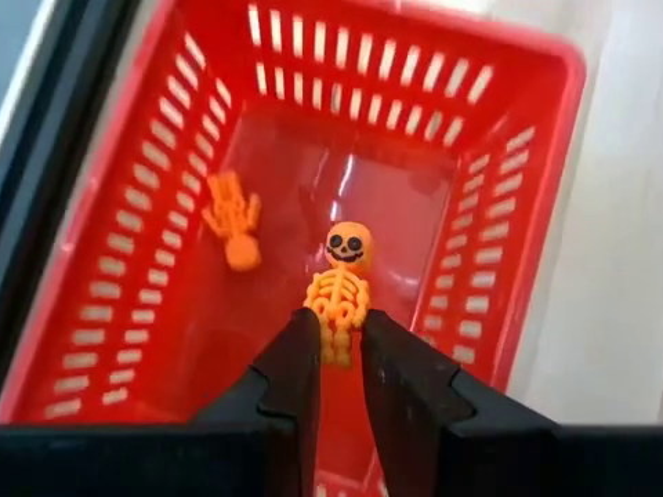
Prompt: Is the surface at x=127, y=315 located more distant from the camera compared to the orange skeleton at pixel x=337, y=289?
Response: yep

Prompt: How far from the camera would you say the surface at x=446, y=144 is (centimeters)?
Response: around 16.2 cm

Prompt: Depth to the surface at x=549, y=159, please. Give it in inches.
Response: around 4.4 in

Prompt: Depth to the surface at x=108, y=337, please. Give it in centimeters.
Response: around 13.2 cm

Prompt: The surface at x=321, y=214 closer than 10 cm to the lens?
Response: nope

